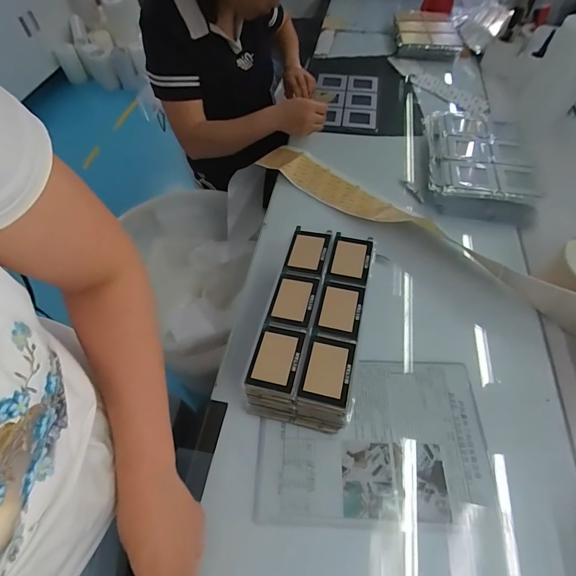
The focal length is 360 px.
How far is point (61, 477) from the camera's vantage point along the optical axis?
0.26 m

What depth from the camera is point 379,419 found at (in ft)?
1.67

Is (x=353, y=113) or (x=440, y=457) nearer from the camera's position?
(x=440, y=457)

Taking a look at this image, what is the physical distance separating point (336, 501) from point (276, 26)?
1.26m

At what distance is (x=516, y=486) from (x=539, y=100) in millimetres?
838

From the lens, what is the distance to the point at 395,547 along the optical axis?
41.3cm

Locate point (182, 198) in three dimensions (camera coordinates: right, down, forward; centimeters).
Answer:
(-33.2, -28.1, 112.5)

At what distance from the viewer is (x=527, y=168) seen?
70.9 centimetres

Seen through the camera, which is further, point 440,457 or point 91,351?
point 440,457

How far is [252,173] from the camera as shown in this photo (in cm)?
89.2

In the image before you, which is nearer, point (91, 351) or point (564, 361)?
point (91, 351)

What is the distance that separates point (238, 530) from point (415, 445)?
25.3 centimetres

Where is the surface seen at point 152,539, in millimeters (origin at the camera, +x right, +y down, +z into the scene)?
(-127, 236, 336)

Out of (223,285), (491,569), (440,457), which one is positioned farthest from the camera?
(223,285)

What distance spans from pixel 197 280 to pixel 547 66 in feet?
3.49

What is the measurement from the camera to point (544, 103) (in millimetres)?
832

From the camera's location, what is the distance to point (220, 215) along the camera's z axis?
1.14 metres

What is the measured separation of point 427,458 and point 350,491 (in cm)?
11.3

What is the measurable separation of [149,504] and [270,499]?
0.17 m

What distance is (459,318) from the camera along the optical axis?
0.70 m

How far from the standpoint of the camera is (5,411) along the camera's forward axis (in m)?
0.17

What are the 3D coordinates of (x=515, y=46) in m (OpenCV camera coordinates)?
(0.604, -0.641, 0.949)

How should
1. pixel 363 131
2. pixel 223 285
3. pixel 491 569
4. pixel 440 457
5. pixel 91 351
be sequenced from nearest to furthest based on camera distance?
pixel 91 351, pixel 491 569, pixel 440 457, pixel 363 131, pixel 223 285
